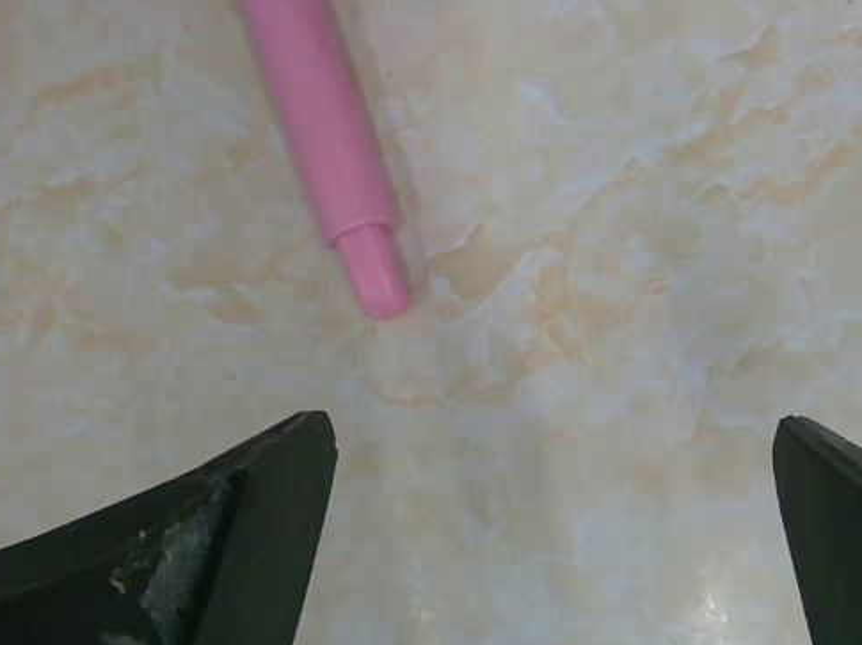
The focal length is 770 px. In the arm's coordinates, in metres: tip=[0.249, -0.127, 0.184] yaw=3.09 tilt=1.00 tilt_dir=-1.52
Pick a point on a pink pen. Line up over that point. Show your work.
Pink pen: pixel (315, 107)
Where the gripper would land: (609, 437)
Offset right in the image: about -0.118 m
Offset up in the image: about 0.133 m
Image right, in the arm's axes = (cos(yaw), sin(yaw)) = (cos(3.09), sin(3.09)) = (-0.999, 0.052)
Image up, in the arm's axes = (-sin(yaw), cos(yaw)) = (-0.052, -0.999)
Move = offset right * image right + offset up * image up = -0.118 * (-0.999, 0.052) + 0.133 * (-0.052, -0.999) = (0.111, -0.139) m
New position = tip + move = (0.249, -0.127) + (0.111, -0.139) = (0.360, -0.266) m
Length of the move = sqrt(0.111^2 + (-0.139)^2) = 0.178 m
Lined up to begin with (within 0.02 m)? 0.178 >= 0.02, so no
